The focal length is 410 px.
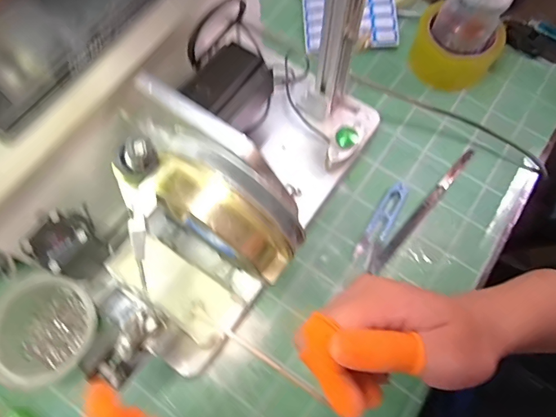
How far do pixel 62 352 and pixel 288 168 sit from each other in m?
0.288

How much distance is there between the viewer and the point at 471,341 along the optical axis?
227mm

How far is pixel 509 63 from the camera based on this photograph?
50.8 cm

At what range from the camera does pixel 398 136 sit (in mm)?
479

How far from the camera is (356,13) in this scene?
0.342 meters

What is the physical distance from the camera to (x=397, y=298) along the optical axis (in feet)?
0.768

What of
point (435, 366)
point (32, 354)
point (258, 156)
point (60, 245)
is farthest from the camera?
point (32, 354)

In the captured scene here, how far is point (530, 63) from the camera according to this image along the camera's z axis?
0.512 metres

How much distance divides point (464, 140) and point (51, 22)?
432 mm

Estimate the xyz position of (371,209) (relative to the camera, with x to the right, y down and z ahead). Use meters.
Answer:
(0.104, 0.001, 0.455)

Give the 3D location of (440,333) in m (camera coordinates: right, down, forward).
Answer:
(0.089, 0.068, 0.223)

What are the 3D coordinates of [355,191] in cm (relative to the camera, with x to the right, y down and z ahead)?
(8.8, -1.9, 46.1)

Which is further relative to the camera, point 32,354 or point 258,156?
point 32,354

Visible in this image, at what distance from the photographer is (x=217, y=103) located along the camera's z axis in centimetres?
39.5

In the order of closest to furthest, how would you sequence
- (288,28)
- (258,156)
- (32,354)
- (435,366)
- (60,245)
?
1. (435,366)
2. (258,156)
3. (60,245)
4. (32,354)
5. (288,28)

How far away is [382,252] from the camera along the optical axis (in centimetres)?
43.3

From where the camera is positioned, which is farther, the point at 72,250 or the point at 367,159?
the point at 367,159

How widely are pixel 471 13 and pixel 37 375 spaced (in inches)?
21.39

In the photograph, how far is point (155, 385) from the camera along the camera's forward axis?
1.297ft

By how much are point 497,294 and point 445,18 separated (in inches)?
12.11

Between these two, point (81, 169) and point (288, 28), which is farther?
point (288, 28)

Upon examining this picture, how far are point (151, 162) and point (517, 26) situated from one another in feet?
1.613

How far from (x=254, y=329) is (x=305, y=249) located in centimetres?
9.7
